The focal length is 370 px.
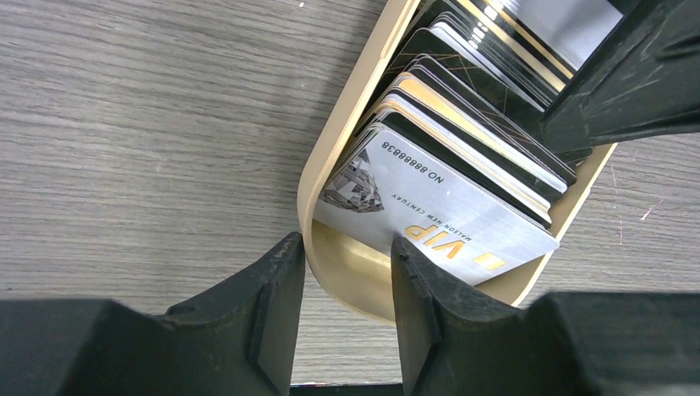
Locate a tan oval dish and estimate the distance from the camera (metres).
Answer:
[332, 156], 0.118 metres

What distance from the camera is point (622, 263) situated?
22.0 cm

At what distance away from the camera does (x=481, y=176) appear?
13.1 centimetres

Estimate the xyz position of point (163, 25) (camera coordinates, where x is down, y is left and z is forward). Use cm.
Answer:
(-6.4, 6.9, 13.4)

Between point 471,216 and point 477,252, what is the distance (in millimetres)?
19

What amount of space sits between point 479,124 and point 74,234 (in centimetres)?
16.4

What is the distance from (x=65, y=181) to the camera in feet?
0.46

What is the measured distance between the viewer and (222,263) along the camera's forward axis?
0.16 metres

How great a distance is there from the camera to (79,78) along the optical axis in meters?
0.13

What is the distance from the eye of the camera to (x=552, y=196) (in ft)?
0.47

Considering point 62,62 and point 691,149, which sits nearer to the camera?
point 62,62

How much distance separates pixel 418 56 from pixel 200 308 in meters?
0.10

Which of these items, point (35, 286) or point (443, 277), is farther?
point (35, 286)

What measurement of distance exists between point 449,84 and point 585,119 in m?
0.04

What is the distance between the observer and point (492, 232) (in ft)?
0.46

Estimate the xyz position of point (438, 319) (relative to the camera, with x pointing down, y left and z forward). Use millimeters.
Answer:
(23, -17, 69)

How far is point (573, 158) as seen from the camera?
0.475 ft

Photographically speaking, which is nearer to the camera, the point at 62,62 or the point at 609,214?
the point at 62,62
